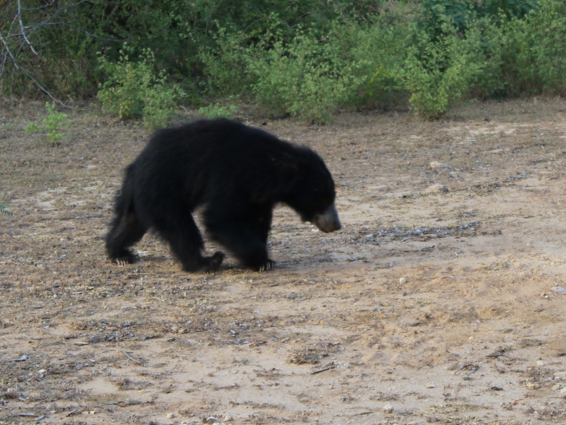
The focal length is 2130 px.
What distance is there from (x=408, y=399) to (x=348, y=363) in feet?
2.59

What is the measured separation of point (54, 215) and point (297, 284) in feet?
11.1

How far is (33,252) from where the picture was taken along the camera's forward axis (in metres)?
12.7

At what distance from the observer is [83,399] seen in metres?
8.49

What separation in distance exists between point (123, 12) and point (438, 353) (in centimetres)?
1388

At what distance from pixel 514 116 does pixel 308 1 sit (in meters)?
4.69

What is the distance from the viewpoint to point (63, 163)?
17.4 meters

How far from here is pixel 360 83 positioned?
2045 cm

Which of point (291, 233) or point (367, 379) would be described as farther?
point (291, 233)

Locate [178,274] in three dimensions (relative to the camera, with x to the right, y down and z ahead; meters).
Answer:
(-0.59, 0.35, 12.17)

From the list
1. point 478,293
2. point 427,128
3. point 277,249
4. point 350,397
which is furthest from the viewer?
point 427,128

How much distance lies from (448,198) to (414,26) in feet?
25.8

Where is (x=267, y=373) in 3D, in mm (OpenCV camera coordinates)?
(-66, 680, 9008)

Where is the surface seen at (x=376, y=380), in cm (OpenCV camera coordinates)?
(39, 70, 885)

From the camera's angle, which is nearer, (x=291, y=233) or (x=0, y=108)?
(x=291, y=233)

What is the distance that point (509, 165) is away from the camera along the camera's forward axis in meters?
16.4

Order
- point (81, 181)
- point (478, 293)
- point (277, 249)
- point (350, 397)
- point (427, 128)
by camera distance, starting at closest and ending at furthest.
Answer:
point (350, 397) → point (478, 293) → point (277, 249) → point (81, 181) → point (427, 128)

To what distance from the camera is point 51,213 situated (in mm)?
14549

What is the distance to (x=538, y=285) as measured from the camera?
11.0 metres

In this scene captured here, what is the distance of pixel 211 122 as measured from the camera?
12157 mm

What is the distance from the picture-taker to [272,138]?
12.1 meters

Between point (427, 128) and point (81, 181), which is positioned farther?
point (427, 128)

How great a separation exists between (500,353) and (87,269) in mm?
3527
